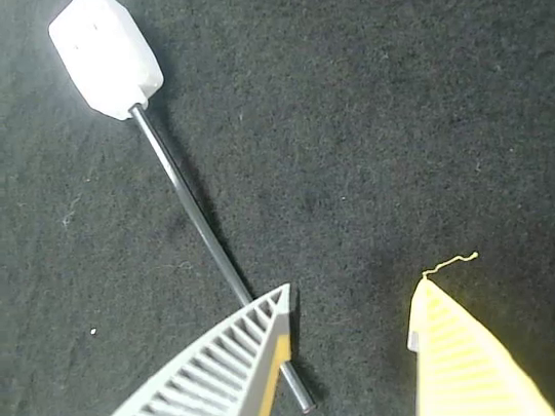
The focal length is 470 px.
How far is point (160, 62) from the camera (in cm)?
19.8
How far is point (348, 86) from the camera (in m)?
0.16
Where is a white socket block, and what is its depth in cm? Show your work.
Position in the image: (110, 63)
Opposite edges: (70, 74), (139, 32)
Apparent size = sqrt((139 - 70)^2 + (74 - 32)^2) = 81 px
Real size ≈ 3.3 cm
Distance = focal length * real size / apparent size = 470 * 3.3 / 81 = 19.1 cm
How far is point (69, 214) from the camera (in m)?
0.20
